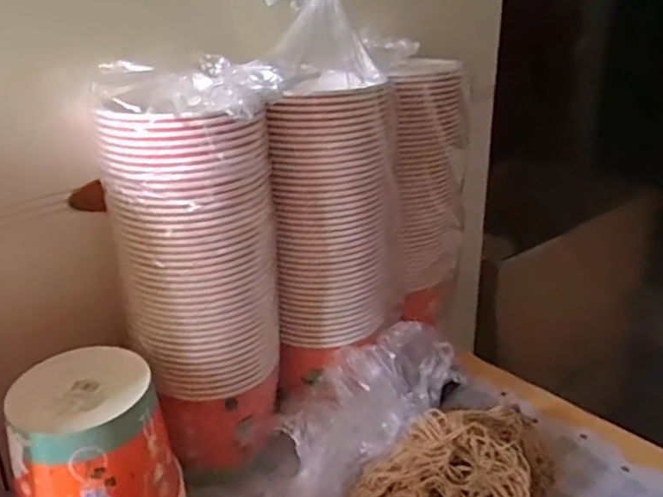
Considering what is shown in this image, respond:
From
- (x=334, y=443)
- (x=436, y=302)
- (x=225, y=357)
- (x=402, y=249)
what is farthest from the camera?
(x=436, y=302)

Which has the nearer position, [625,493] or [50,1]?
[625,493]

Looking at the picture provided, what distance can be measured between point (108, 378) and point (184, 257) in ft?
0.466

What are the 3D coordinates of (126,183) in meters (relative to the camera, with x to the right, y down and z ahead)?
(-0.193, -0.061, 0.553)

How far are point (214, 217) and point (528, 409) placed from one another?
531 mm

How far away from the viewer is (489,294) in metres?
1.377

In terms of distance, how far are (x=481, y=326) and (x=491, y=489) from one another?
0.771 metres

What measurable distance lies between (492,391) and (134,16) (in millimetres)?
726

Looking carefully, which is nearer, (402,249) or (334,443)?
(334,443)

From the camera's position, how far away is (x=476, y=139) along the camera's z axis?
3.884 feet

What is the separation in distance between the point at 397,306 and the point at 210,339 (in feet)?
0.915

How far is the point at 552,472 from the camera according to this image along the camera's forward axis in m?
0.721

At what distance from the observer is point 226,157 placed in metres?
0.543

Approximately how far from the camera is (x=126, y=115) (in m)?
0.522

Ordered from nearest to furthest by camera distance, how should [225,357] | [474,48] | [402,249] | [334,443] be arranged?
[225,357] < [334,443] < [402,249] < [474,48]

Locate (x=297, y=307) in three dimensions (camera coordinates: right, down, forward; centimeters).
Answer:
(-4.2, 6.9, 72.4)

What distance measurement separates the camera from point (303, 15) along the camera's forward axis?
662 millimetres

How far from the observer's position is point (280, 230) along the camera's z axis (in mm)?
684

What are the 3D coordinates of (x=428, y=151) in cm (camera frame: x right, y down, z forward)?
(12.4, -12.6, 78.8)

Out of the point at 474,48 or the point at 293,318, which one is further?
the point at 474,48

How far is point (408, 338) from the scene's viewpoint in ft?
2.456

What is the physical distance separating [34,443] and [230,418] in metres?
0.232

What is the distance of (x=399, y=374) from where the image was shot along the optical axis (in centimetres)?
71.3
